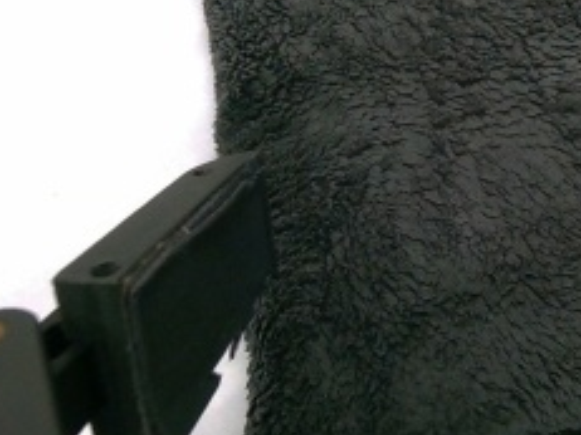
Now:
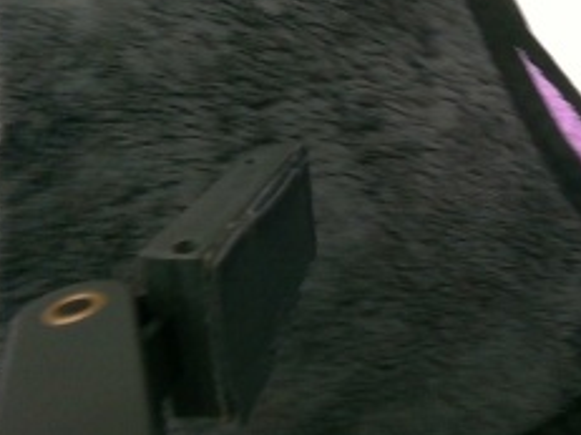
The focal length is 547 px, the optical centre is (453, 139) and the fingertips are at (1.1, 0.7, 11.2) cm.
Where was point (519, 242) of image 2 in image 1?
out of view
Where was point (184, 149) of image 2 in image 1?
[403, 114]
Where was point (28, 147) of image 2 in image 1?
[262, 99]
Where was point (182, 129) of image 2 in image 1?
[399, 97]
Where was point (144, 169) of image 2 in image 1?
[369, 128]
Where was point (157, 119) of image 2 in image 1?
[376, 86]
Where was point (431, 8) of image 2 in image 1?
out of view
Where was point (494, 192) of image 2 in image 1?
out of view
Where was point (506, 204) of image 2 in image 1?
out of view
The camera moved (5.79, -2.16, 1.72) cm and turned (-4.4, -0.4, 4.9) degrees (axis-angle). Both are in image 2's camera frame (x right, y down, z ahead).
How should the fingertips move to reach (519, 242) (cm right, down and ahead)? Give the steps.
In image 1: out of view, so can't triangulate
Estimated depth ≈ 13.4 cm
Right of the camera = (x − centre x) × depth ÷ focal length = (519 − 453) × 13.4 ÷ 547 = 1.6 cm
Down from the camera = (y − centre y) × depth ÷ focal length = (242 − 139) × 13.4 ÷ 547 = 2.5 cm
From the fingertips = (right, down, depth) − fingertips = (1.6, 2.5, 13.4) − (1.1, 0.7, 11.2) = (0.5, 1.8, 2.2) cm
Between the fingers? no
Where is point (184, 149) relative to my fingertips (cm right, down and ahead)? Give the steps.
In image 1: (403, 114)
Lens distortion: small
Corrected for the turn = (403, 114) rotated by (4.4, 0.4, -4.9) degrees = (403, 76)
Shift in x = 403 − 184 = 219 px
Pixels from centre = 403 − 453 = -50 px
Depth = (focal length × move right − pixels from centre × move ahead) ÷ shift = (547 × 5.79 − (-50) × 1.72) ÷ 219 = (3167.13 − (-86)) ÷ 219 = 3253.13 ÷ 219 = 14.9 cm
Right of the camera = (x − centre x) × depth ÷ focal length = (184 − 453) × 14.9 ÷ 547 = -7.3 cm
Down from the camera = (y − centre y) × depth ÷ focal length = (149 − 139) × 14.9 ÷ 547 = 0.3 cm
From the fingertips = (right, down, depth) − fingertips = (-7.3, 0.3, 14.9) − (1.1, 0.7, 11.2) = (-8.4, -0.4, 3.7) cm
Between the fingers? no
